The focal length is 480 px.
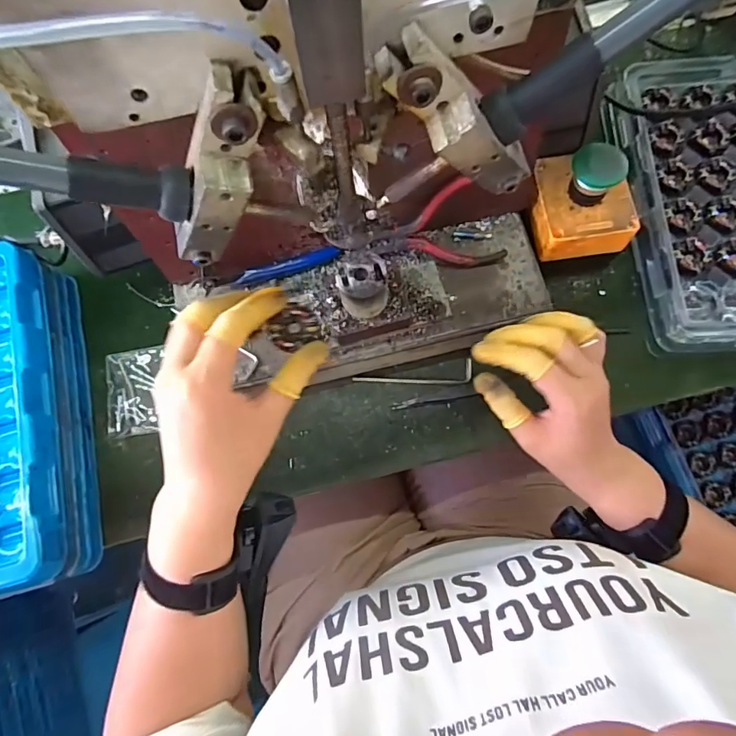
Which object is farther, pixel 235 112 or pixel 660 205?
pixel 660 205

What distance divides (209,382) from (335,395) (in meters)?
0.172

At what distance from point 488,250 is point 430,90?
0.225 meters

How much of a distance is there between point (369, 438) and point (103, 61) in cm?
30.9

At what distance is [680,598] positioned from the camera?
0.941 ft

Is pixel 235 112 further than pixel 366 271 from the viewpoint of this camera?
No

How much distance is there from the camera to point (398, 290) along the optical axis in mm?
355

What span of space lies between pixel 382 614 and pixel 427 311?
0.216 m

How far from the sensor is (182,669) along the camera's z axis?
326 millimetres

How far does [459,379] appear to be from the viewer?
0.415 m

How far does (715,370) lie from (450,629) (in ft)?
1.018

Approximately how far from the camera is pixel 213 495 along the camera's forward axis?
28.7 centimetres

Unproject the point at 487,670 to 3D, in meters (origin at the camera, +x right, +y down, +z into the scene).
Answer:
(0.066, 0.167, 0.265)

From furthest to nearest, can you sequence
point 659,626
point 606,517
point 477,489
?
point 477,489 → point 606,517 → point 659,626

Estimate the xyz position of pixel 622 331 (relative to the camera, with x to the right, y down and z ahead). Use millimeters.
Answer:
(224, -32, 424)

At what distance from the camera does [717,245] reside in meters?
0.404

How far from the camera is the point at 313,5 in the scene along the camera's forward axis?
12.8cm

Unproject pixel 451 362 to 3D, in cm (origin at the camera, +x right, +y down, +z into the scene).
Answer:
(7.3, -0.5, 42.4)

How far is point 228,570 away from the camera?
312mm

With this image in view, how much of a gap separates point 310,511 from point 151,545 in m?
0.254

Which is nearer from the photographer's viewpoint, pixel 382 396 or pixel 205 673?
pixel 205 673

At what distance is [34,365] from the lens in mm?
375

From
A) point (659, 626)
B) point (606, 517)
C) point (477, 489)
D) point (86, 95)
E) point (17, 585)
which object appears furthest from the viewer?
point (477, 489)
